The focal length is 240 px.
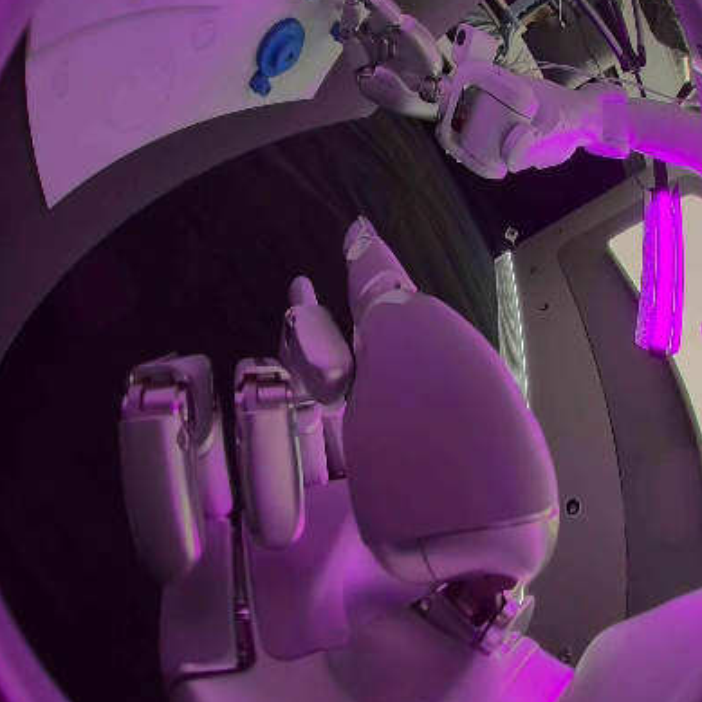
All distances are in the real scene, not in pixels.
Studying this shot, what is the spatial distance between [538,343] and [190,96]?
2.082 m

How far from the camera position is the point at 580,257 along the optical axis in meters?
1.489

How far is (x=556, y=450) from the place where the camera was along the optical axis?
105.0 cm

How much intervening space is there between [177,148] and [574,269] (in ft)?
8.195

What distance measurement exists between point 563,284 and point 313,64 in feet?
7.409

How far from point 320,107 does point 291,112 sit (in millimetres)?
90

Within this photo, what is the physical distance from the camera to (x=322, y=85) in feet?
1.039

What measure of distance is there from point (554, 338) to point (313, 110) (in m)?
1.899

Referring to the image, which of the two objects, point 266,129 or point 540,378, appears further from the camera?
point 540,378

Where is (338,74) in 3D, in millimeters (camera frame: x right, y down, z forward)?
(-29, -388, 320)

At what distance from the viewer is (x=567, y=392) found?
45.27 inches

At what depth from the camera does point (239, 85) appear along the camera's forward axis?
0.189 m

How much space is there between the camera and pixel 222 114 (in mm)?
209

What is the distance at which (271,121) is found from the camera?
1.003 ft

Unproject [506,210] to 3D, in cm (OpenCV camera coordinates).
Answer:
(174.3, -126.3, 221.2)

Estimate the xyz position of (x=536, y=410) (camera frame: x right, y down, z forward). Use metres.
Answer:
(1.190, 0.325, 1.276)

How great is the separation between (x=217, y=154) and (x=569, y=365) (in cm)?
191.2

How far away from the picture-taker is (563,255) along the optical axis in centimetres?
166.1

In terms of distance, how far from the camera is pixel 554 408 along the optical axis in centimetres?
117.8
